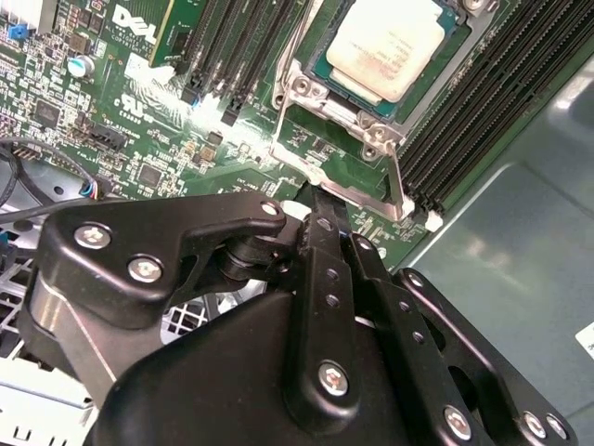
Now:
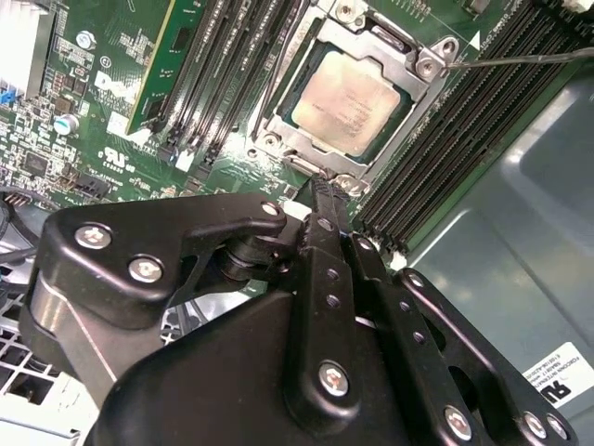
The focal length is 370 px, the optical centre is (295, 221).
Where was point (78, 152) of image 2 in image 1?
[93, 100]
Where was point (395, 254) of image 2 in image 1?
[431, 213]
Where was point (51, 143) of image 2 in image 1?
[64, 89]
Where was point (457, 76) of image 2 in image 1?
[505, 11]
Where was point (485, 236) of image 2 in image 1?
[533, 187]
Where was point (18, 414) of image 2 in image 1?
[27, 382]
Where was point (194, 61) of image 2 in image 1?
out of view
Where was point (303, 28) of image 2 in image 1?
out of view
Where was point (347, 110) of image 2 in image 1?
[387, 48]
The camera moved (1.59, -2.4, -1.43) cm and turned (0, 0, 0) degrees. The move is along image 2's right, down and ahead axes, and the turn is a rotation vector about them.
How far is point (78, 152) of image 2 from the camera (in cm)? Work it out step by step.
Match in image 1: (93, 100)
Lens distortion: small
Without the rotation = (93, 100) rotated by (0, 0, 0) degrees = (93, 100)
Parallax in y = 100 − 152 = -52 px
Pixels from centre = 100 − 221 = -121 px
Depth = (focal length × move down − pixels from centre × move ahead) ÷ parallax = (370 × (-2.4) − (-121) × (-1.43)) ÷ (-52) = (-888 − 173.03) ÷ (-52) = -1061.03 ÷ (-52) = 20.4 cm
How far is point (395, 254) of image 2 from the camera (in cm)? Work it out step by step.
Match in image 1: (431, 213)
Lens distortion: small
Without the rotation = (431, 213) rotated by (0, 0, 0) degrees = (431, 213)
Parallax in y = 213 − 254 = -41 px
Pixels from centre = 213 − 221 = -8 px
Depth = (focal length × move down − pixels from centre × move ahead) ÷ parallax = (370 × (-2.4) − (-8) × (-1.43)) ÷ (-41) = (-888 − 11.44) ÷ (-41) = -899.44 ÷ (-41) = 21.9 cm
